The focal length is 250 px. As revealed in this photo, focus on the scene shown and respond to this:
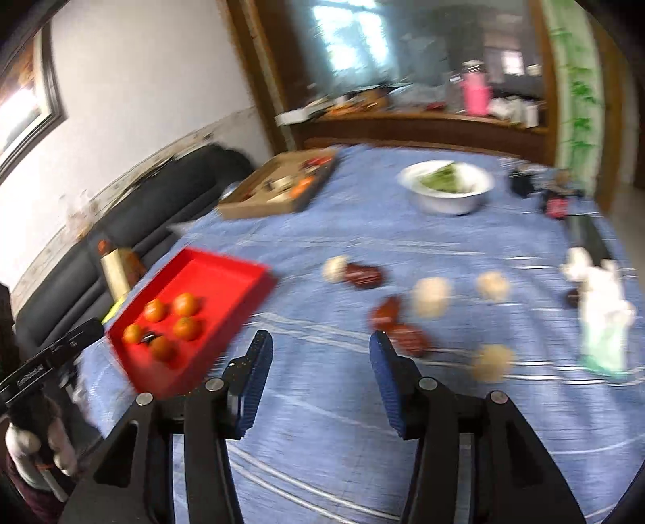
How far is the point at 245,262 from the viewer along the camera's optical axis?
329 mm

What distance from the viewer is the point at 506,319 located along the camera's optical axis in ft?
0.65

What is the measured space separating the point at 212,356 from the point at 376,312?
0.18m

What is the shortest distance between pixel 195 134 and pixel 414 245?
1.49 m

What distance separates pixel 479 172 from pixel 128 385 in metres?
0.64

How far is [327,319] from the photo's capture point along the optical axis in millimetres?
264

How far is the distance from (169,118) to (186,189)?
0.52m

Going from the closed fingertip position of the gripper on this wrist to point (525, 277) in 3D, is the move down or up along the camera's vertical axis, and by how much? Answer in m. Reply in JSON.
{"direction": "up", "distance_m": 0.028}

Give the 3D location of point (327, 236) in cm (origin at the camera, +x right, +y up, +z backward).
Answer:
(1.0, 5.3, -37.8)

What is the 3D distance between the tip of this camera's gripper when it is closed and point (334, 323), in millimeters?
131

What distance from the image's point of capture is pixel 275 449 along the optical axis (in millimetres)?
170

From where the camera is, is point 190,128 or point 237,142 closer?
point 190,128

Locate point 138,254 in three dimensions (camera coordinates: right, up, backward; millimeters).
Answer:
(-878, 78, -955)

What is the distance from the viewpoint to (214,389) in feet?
0.23

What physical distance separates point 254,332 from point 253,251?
0.552 ft

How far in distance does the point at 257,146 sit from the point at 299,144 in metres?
0.51

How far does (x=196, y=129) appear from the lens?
3.927 ft

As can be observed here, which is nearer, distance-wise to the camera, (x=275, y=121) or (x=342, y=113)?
(x=342, y=113)

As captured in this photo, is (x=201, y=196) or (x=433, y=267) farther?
(x=201, y=196)

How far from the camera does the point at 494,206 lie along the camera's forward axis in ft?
1.10

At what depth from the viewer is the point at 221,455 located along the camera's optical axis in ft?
0.15

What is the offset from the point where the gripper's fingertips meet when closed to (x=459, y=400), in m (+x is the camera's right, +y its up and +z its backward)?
(0.045, -0.007, 0.063)

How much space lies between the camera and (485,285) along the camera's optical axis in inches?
8.68

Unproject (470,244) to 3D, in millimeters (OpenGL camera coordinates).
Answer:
(198, 35, -286)

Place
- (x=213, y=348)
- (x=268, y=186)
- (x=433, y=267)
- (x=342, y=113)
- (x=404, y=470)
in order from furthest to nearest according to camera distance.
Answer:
(x=342, y=113) → (x=268, y=186) → (x=433, y=267) → (x=213, y=348) → (x=404, y=470)

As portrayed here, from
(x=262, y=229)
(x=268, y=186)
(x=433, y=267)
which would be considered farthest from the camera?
(x=268, y=186)

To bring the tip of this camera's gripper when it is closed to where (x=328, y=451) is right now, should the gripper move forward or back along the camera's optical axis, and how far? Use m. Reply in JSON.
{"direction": "forward", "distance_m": 0.032}
